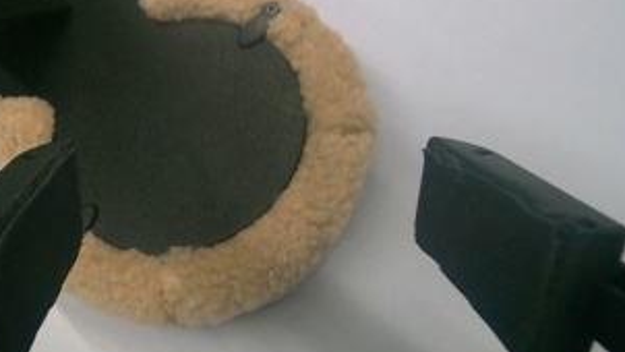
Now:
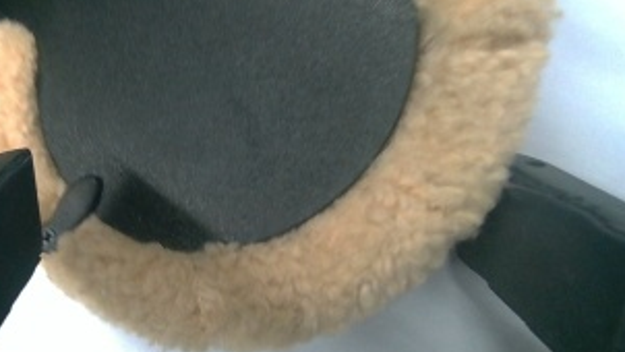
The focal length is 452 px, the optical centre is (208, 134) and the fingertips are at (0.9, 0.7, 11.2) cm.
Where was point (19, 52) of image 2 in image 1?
[43, 119]
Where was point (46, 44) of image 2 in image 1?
[63, 115]
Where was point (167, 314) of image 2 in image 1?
[140, 294]
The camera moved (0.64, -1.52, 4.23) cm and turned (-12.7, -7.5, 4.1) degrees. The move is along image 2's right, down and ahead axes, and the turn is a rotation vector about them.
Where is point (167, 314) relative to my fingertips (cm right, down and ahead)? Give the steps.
Match in image 1: (140, 294)
Lens distortion: small
Corrected for the turn = (140, 294) rotated by (12.7, 7.5, -4.1) degrees = (209, 189)
Disparity in y = 189 - 314 = -125 px
Pixels from centre = 189 - 134 = 55 px
Depth = (focal length * move down - pixels from centre * move ahead) / disparity = (452 * (-1.52) - 55 * 4.23) / (-125) = (-687.04 - 232.65) / (-125) = -919.69 / (-125) = 7.4 cm
Right of the camera = (x - centre x) * depth / focal length = (167 - 208) * 7.4 / 452 = -0.7 cm
Down from the camera = (y - centre y) * depth / focal length = (314 - 134) * 7.4 / 452 = 2.9 cm
From the fingertips = (right, down, depth) - fingertips = (-0.7, 2.9, 7.4) - (0.9, 0.7, 11.2) = (-1.6, 2.2, -3.8) cm
Would closing now pinch that exact spot? maybe
